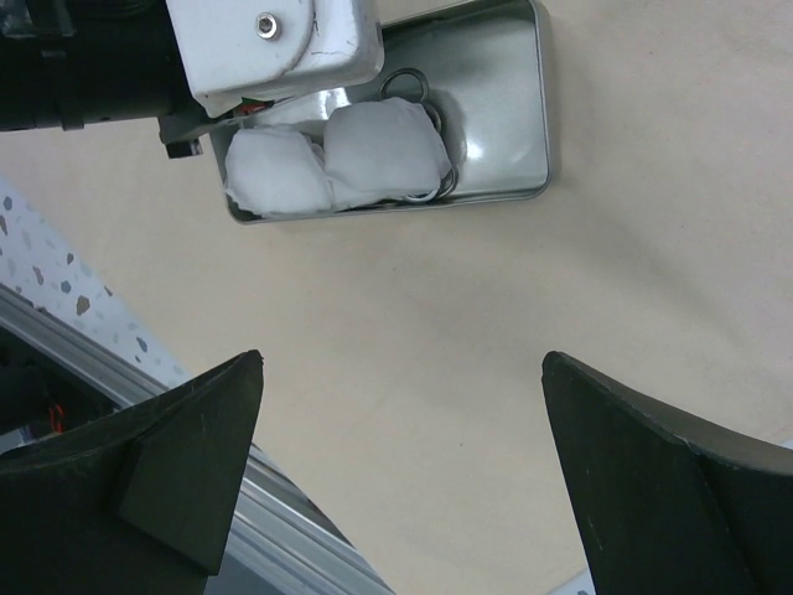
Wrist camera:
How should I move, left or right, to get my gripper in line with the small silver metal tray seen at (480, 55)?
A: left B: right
B
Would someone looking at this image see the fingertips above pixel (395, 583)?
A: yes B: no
A
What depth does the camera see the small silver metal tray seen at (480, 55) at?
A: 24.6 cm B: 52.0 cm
A
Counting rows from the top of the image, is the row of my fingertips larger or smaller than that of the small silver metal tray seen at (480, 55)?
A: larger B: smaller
A
